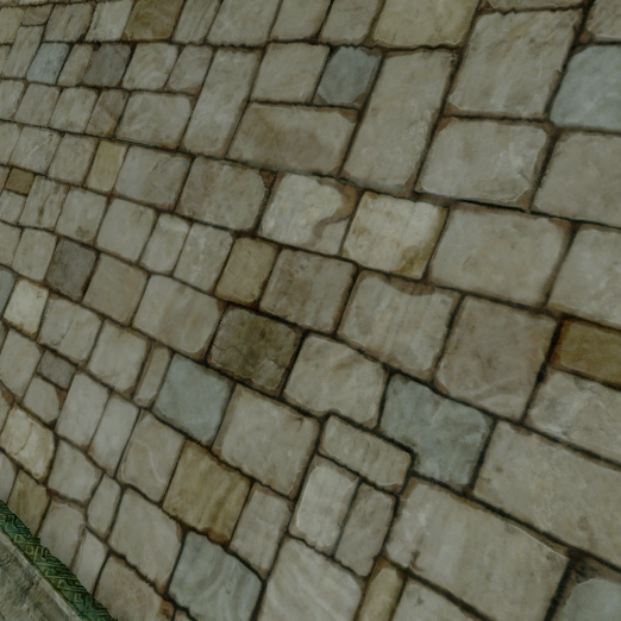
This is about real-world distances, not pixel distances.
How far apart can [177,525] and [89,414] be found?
0.88 m

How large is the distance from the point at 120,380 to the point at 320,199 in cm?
151

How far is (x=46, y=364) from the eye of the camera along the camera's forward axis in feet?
8.36

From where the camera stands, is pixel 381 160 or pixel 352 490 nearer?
pixel 352 490

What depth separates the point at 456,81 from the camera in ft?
5.47

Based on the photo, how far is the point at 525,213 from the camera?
1.43 metres

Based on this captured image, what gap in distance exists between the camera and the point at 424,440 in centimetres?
144

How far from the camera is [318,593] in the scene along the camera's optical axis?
4.94 feet

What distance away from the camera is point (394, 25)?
1.87 metres

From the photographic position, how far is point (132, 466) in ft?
6.75

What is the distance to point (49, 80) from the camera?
3.18m

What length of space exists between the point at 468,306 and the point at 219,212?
55.0 inches

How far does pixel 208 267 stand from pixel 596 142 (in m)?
1.80

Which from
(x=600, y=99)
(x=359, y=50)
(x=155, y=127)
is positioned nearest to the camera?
(x=600, y=99)

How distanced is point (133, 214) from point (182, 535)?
1838 millimetres

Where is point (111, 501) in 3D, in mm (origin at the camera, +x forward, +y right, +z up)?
(2077, -1063, -1031)

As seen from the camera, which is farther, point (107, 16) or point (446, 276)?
point (107, 16)

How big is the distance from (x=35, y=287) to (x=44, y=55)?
1965mm

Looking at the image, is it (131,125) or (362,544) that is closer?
(362,544)

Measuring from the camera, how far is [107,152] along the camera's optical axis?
8.79 ft

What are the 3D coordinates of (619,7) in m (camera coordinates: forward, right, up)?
(1.43, 1.18, 1.15)

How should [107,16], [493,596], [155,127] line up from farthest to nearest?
[107,16] → [155,127] → [493,596]

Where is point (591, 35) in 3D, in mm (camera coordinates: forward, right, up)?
(1448, 1090, 1060)
